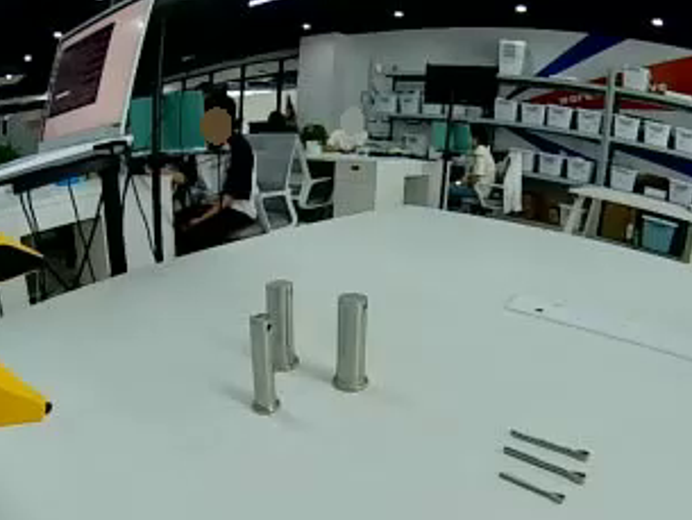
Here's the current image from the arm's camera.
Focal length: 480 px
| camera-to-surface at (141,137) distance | 5.7 feet. |
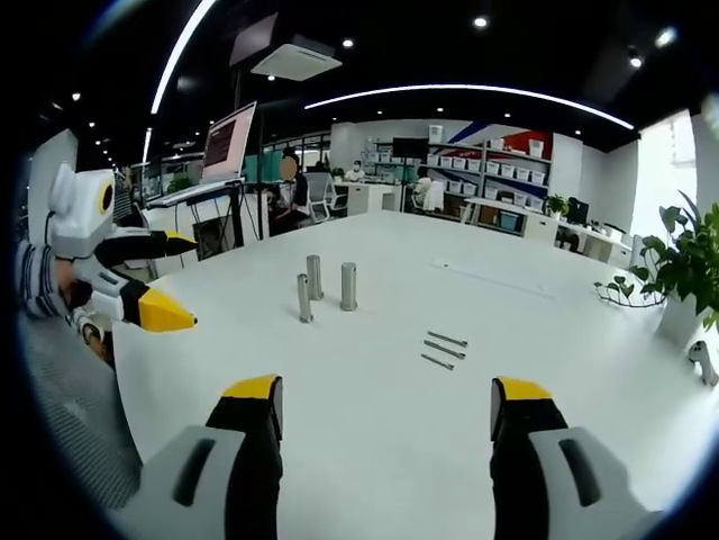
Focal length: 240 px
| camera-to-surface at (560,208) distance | 7.6 feet. |
